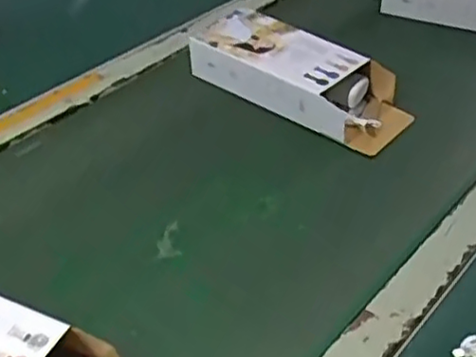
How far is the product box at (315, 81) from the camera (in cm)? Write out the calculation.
Opposite edges: (203, 30), (409, 125)
Actual span ≈ 25.8 cm
Span in pixels = √((409 - 203)² + (125 - 30)²) = 227 px
Focal length ≈ 650 px
Distance from the camera = focal length × actual span / span in pixels = 650 × 25.8 / 227 = 73.9 cm
